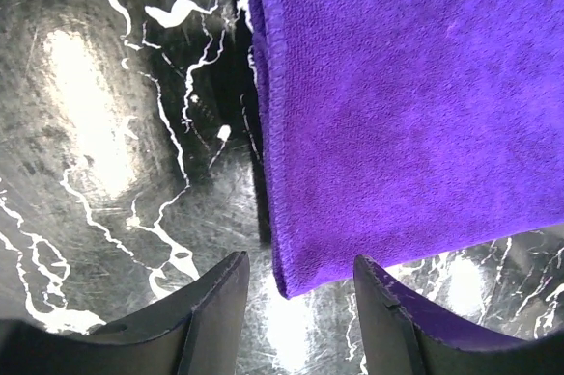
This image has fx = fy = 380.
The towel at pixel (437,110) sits 9.5 cm from the gripper's fingertips.
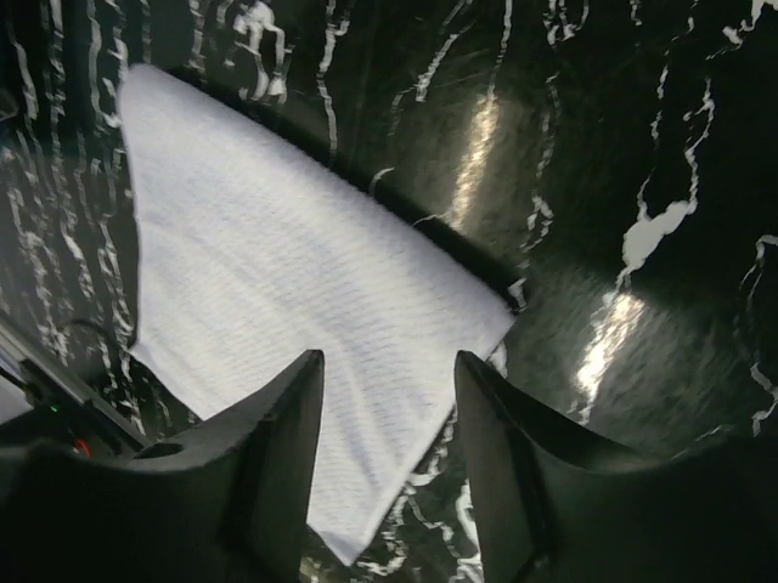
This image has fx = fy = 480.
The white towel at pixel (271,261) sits 13.6 cm from the gripper's fingertips.
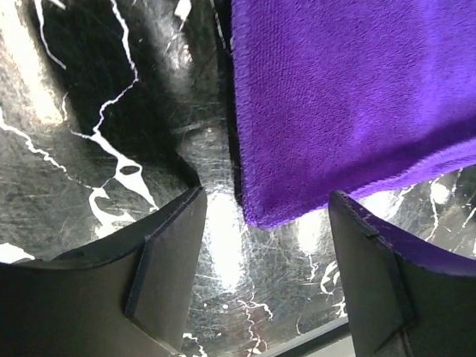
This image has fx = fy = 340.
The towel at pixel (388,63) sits 8.2 cm from the gripper's fingertips.
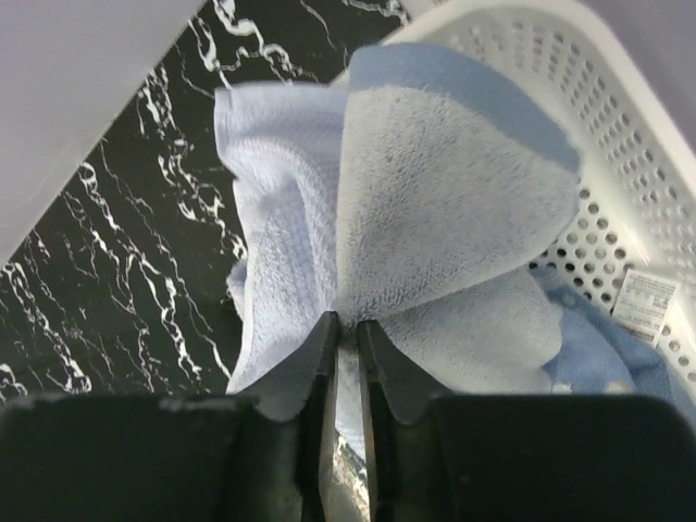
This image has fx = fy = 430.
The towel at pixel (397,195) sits 4.7 cm from the gripper's fingertips.
